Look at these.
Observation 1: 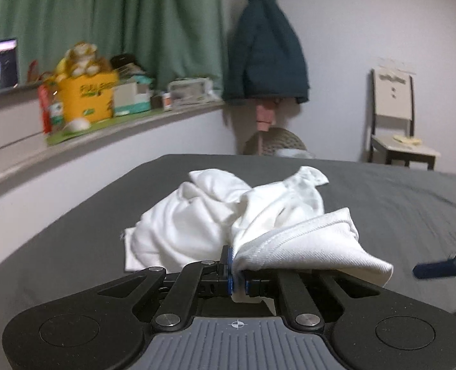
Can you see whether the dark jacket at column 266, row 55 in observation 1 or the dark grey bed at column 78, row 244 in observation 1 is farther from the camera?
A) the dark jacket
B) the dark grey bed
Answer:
A
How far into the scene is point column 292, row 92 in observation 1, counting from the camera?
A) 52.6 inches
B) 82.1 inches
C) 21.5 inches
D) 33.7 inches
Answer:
A
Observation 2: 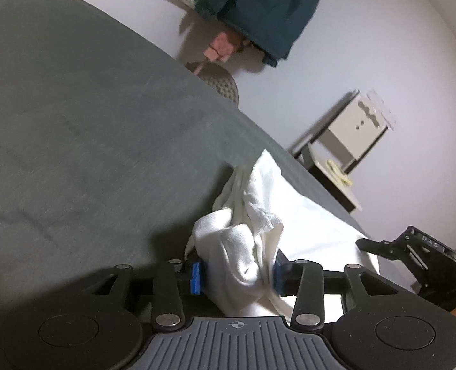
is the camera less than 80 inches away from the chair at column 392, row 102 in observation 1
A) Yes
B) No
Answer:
A
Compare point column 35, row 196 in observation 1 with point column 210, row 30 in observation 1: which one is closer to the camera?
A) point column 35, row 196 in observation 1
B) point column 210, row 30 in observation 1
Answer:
A
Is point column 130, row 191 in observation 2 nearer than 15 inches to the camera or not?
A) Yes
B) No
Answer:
A
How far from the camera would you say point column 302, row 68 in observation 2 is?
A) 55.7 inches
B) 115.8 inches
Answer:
A
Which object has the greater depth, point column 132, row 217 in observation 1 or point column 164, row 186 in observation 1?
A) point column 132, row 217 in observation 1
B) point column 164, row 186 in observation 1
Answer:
B
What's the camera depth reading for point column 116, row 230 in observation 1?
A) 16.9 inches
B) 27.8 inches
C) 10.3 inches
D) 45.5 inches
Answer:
A
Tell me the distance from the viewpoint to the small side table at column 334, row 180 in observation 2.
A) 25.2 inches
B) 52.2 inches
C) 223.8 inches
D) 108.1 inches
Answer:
B
